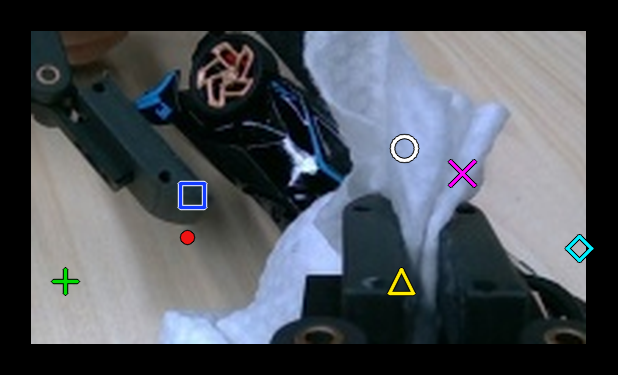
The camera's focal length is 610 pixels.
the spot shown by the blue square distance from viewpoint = 148 millimetres.
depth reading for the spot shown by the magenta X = 95 millimetres.
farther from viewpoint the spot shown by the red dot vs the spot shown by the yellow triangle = The spot shown by the red dot.
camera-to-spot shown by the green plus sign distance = 197 millimetres.
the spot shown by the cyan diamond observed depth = 180 millimetres.
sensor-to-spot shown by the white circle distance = 96 millimetres.
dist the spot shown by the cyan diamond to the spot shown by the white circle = 110 millimetres.
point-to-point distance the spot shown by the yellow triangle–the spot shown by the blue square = 85 millimetres.
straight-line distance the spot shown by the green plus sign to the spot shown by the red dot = 40 millimetres.
